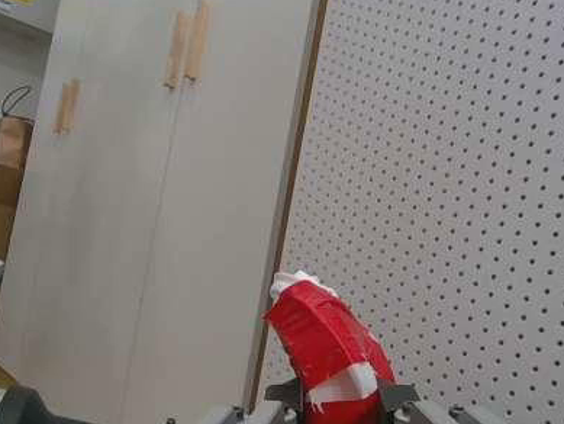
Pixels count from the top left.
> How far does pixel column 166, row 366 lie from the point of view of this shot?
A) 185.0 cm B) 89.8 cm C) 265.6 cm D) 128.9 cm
B) 89.8 cm
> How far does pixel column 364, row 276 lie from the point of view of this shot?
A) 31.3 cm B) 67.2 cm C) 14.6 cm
B) 67.2 cm
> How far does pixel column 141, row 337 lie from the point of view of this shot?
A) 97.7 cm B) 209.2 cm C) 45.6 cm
A) 97.7 cm
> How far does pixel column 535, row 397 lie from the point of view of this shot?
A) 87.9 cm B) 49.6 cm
B) 49.6 cm
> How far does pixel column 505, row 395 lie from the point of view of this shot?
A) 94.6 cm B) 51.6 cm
B) 51.6 cm
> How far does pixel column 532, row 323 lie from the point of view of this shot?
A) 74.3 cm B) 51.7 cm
B) 51.7 cm
